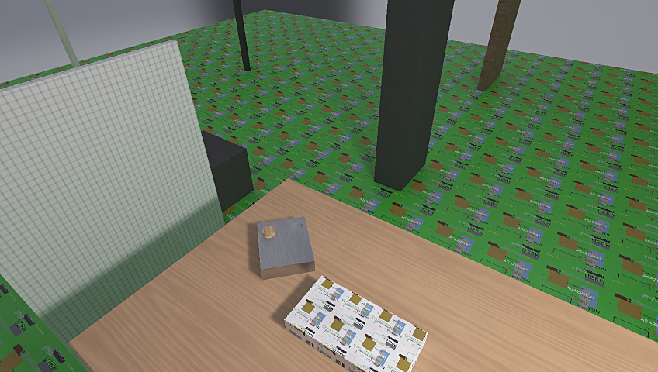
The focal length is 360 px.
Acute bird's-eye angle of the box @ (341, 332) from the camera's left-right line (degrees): 34
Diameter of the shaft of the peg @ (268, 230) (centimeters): 2.6
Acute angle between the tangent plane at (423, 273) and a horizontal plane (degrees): 0
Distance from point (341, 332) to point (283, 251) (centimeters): 19.7
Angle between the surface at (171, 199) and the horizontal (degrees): 90
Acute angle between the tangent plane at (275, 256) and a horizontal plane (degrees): 0
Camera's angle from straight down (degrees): 52
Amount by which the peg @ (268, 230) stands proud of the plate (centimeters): 0.9
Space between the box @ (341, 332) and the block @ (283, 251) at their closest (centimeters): 3.6
